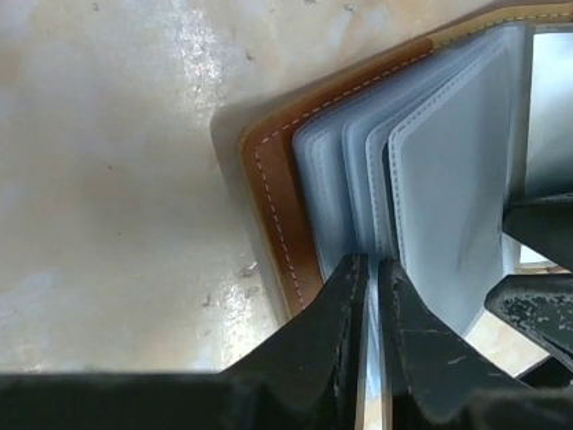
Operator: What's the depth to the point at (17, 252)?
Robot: Close to 0.119 m.
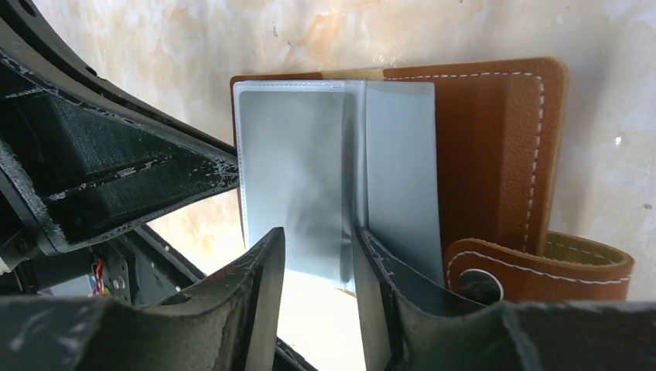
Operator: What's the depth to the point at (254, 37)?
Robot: Close to 0.169 m.
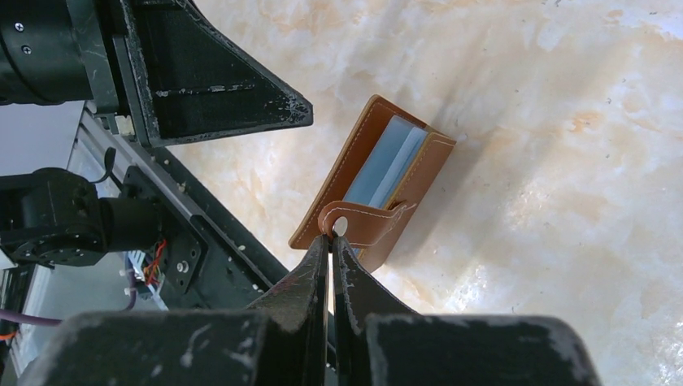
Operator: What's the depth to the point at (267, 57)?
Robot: Close to 0.345 m.
